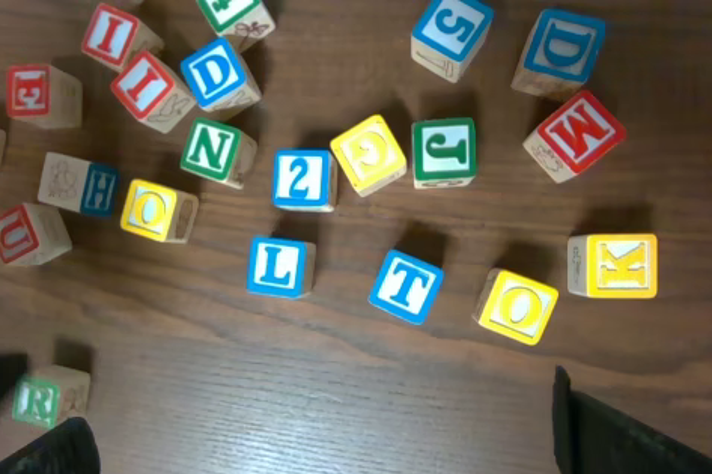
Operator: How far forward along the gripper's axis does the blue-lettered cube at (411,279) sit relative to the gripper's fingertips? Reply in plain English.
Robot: Still 15.2 cm.
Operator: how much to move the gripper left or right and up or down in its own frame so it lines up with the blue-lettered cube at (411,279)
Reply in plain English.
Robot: Move 5.0 cm to the right and 3.7 cm down.
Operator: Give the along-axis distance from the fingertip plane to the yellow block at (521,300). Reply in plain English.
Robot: Something like 13.9 cm.
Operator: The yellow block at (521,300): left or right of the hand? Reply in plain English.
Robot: Right, that's it.
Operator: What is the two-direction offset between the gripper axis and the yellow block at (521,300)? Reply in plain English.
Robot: To line the gripper up with the yellow block at (521,300) in its own frame, it should move 10.2 cm to the right and 4.2 cm down.
